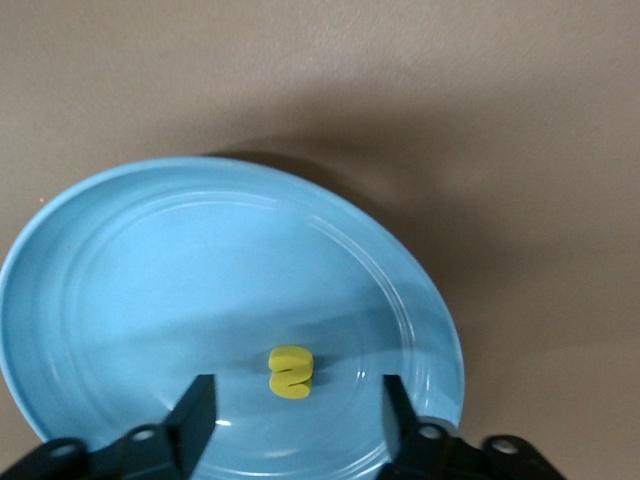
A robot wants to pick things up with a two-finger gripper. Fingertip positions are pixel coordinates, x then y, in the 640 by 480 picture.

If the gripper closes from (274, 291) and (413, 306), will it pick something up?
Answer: No

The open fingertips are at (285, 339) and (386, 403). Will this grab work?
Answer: No

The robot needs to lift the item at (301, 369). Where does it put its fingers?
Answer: [[248, 369], [337, 373]]

